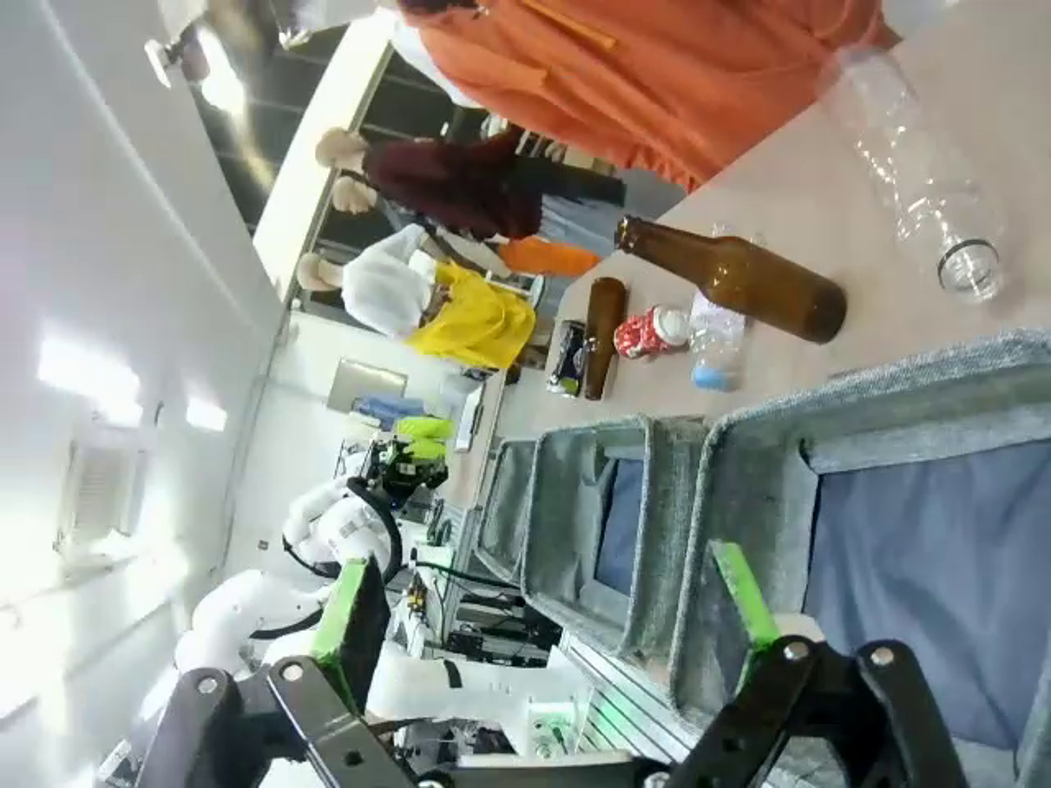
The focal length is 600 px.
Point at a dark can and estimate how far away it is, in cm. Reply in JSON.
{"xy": [567, 376], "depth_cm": 100.3}
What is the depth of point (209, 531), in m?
4.26
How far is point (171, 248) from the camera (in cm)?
289.5
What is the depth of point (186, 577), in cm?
385.5
